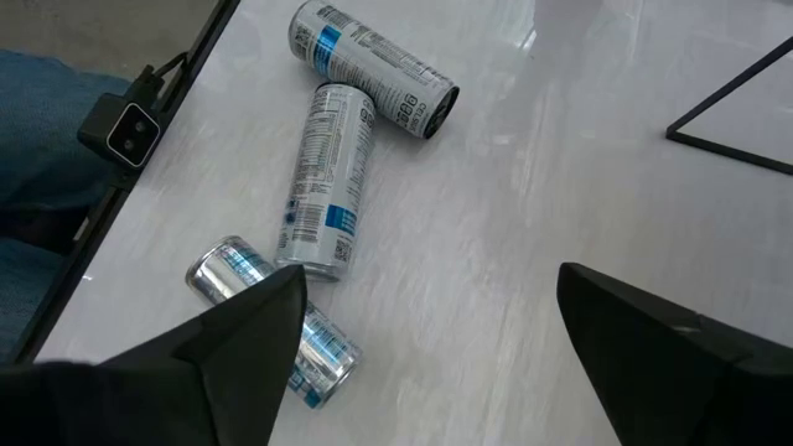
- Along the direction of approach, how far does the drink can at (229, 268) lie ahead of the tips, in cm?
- 16.8 cm along the approach axis.
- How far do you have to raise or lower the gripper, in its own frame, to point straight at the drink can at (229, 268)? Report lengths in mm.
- You'd move 79 mm down.
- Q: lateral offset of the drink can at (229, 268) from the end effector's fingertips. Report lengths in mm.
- About 130 mm left.
